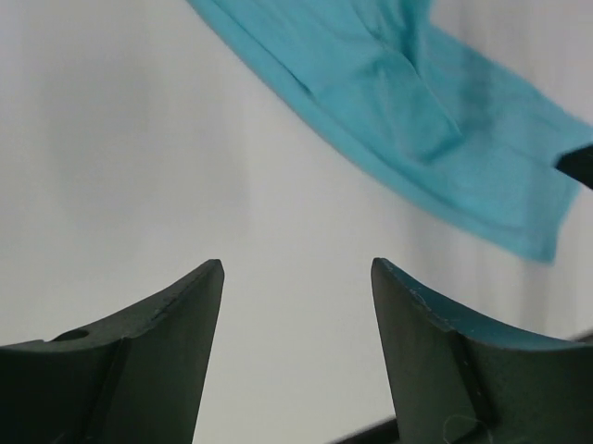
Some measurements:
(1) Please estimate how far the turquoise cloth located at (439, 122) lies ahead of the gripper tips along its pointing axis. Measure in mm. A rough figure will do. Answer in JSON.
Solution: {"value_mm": 243}
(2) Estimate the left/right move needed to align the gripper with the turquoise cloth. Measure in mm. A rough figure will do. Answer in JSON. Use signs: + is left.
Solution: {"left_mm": -154}
